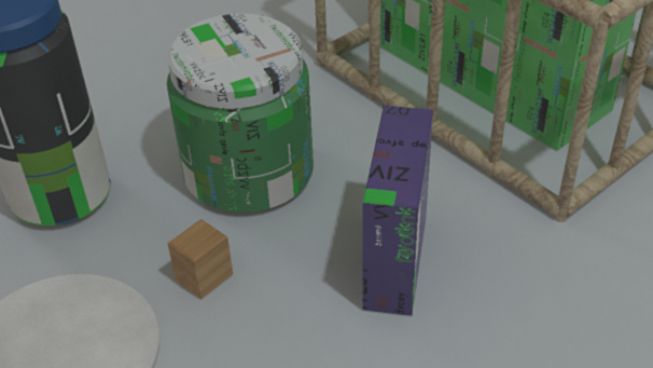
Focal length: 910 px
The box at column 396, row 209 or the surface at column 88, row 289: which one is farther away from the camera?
Between the box at column 396, row 209 and the surface at column 88, row 289, the one lying at greater depth is the surface at column 88, row 289.

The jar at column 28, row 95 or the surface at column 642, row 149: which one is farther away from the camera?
Between the jar at column 28, row 95 and the surface at column 642, row 149, the one lying at greater depth is the surface at column 642, row 149.

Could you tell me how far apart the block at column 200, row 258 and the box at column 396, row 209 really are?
The Euclidean distance from the block at column 200, row 258 to the box at column 396, row 209 measures 114 mm.

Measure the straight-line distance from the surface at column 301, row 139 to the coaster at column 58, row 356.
Straight-line distance, the surface at column 301, row 139 to the coaster at column 58, row 356: 179 mm.

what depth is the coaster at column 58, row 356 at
By my estimate, the coaster at column 58, row 356 is 474 mm from the camera.

